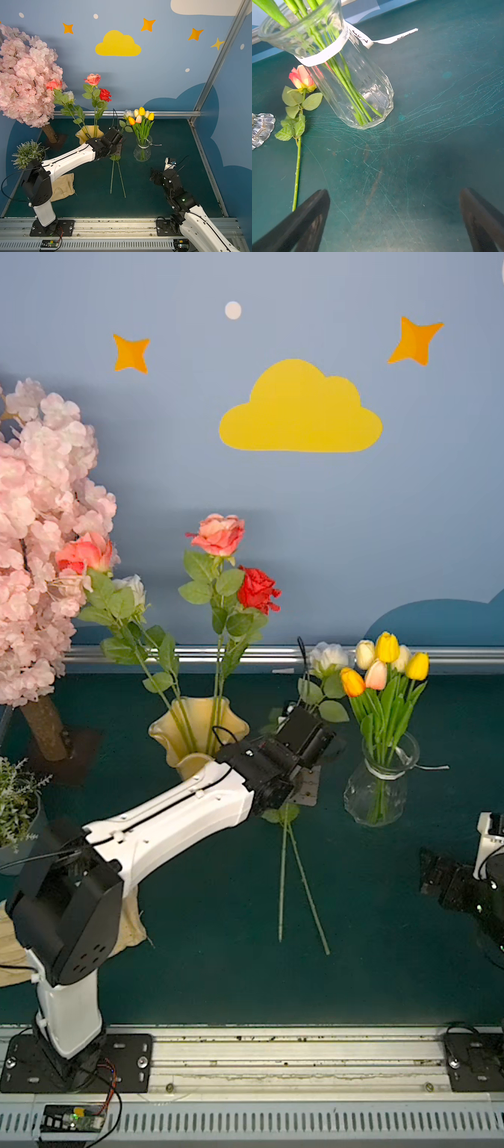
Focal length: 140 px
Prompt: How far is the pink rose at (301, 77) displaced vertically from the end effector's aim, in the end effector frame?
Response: Up by 1.8 centimetres.

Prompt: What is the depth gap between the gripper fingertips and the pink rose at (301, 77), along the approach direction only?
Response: 29.3 centimetres.

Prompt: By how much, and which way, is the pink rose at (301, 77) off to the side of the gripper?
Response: Left by 22.6 centimetres.

